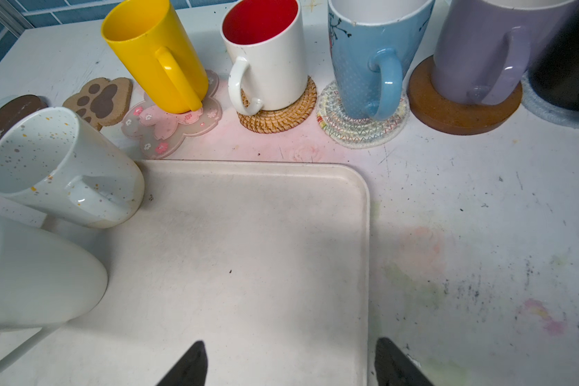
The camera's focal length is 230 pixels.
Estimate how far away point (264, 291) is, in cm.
22.1
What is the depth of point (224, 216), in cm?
26.0
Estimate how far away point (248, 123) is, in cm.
30.2
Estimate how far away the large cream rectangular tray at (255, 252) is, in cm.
23.9
